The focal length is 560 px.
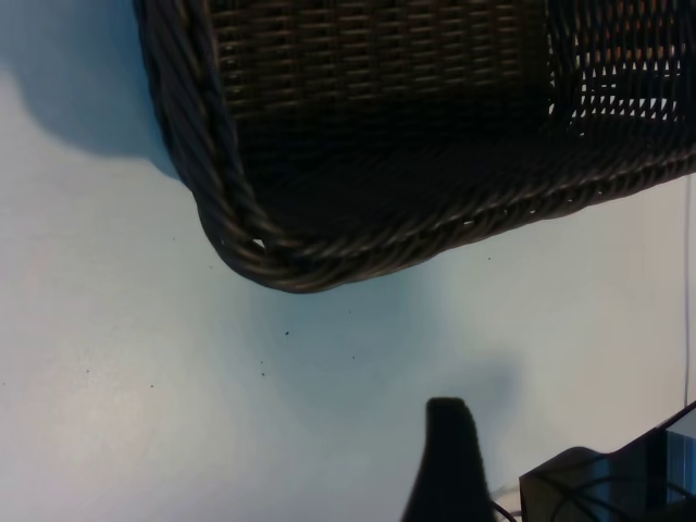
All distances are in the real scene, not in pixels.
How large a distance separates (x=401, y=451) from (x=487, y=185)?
122 millimetres

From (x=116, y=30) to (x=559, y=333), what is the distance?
233mm

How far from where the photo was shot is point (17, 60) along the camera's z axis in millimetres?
124

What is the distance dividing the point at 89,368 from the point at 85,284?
0.02 meters

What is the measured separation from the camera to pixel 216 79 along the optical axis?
0.11 metres

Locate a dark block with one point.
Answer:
(614, 479)

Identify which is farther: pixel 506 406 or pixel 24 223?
pixel 506 406

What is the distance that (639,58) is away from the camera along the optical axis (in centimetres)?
19.5

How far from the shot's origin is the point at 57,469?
14.2cm

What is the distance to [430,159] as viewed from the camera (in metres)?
0.18

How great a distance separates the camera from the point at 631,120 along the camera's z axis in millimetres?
195

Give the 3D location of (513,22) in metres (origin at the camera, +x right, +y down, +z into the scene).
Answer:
(0.057, -0.080, 0.201)

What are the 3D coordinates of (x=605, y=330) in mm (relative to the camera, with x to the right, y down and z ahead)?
(136, 45, 307)

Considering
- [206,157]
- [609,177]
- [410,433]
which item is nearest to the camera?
[206,157]

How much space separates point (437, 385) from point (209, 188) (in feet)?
0.49

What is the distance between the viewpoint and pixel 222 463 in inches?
6.77

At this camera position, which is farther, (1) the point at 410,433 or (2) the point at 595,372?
(2) the point at 595,372

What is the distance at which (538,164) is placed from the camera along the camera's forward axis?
16.6 cm
